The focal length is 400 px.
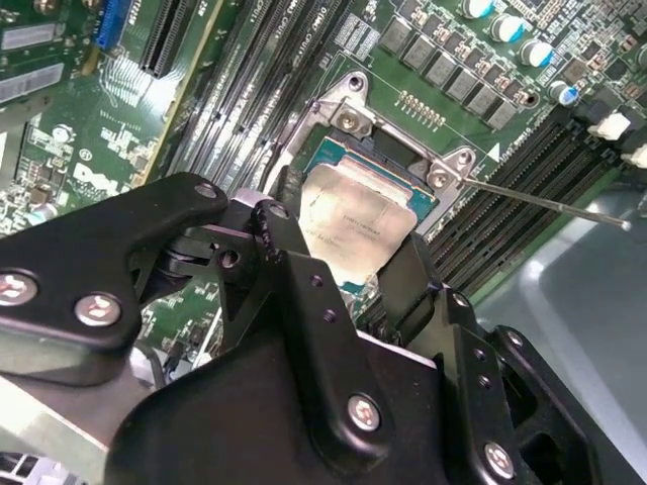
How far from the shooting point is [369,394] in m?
0.07

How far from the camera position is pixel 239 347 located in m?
0.08

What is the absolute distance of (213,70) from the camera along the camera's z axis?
152mm

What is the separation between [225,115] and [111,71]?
0.05 meters

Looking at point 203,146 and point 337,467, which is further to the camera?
point 203,146

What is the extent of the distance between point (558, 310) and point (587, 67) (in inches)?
3.88

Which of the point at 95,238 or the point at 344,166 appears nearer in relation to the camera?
the point at 95,238

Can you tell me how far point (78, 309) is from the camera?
6.1 cm

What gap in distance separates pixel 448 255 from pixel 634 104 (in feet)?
0.31

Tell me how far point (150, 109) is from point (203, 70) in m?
0.04

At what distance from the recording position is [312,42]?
14.6cm

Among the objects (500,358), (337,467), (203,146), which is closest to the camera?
(337,467)

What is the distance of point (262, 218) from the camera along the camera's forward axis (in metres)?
0.11

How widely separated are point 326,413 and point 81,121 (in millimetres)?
163

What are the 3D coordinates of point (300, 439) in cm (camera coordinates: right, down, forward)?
(-0.3, 3.2, 6.3)

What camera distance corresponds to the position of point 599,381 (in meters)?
0.14

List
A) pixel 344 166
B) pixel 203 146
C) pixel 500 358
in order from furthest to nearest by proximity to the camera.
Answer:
pixel 203 146 → pixel 344 166 → pixel 500 358

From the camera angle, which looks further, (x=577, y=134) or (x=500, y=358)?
(x=577, y=134)

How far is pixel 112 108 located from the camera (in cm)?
16.2

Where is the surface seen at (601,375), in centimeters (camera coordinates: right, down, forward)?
(10.1, 4.9, 14.3)

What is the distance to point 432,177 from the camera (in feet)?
0.55

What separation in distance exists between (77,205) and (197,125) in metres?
0.07

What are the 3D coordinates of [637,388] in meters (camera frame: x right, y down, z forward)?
(0.104, 0.049, 0.131)
